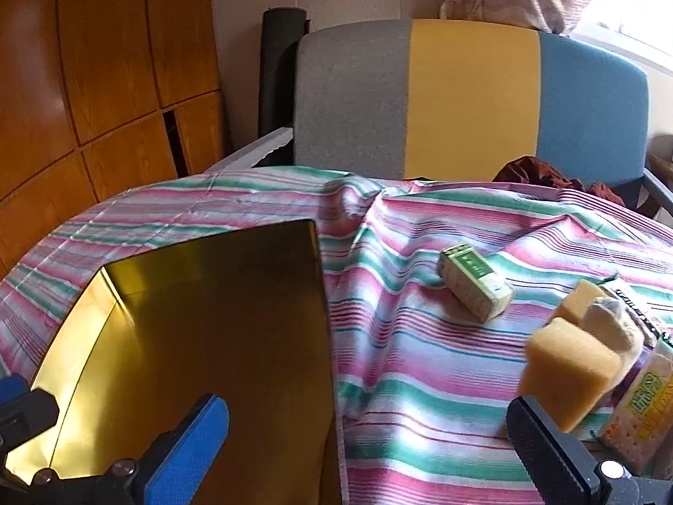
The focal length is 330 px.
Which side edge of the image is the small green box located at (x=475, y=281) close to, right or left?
right
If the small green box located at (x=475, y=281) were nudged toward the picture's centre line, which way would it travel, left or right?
left
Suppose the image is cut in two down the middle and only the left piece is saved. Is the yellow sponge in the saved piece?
no
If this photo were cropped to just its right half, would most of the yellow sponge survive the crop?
yes
